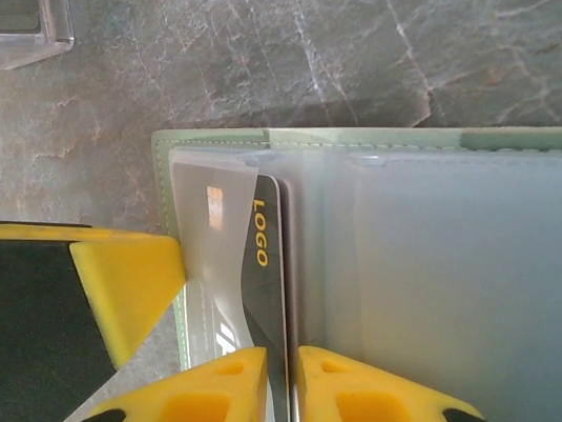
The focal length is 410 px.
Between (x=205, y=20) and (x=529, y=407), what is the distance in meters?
0.112

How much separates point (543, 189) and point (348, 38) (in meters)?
0.046

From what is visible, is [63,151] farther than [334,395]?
Yes

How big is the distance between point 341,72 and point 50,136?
0.589 ft

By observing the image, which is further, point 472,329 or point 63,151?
point 63,151

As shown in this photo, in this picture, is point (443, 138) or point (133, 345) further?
point (133, 345)

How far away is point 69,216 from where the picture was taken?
0.214 metres

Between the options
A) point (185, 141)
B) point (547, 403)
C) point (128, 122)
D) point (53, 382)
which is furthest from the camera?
point (128, 122)

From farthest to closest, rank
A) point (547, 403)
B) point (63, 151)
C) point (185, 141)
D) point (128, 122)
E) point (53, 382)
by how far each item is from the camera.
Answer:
point (63, 151)
point (128, 122)
point (185, 141)
point (53, 382)
point (547, 403)

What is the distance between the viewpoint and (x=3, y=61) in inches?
8.86

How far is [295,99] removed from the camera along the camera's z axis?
0.095m

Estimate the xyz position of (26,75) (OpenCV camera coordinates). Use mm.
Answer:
(-133, -71, 213)

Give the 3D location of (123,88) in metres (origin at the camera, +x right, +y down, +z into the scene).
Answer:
(-0.057, -0.044, 0.147)

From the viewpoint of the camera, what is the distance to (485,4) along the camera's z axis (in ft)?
0.211

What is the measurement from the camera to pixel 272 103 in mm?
100

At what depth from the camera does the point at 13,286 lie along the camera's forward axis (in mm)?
94

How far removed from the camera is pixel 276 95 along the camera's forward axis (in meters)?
0.098

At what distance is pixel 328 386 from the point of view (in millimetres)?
70

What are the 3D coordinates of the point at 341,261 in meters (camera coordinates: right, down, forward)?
(0.012, 0.010, 0.084)

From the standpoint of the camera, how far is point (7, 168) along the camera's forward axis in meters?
0.279

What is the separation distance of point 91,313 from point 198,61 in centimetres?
7.3

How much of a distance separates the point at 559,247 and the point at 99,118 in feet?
0.533
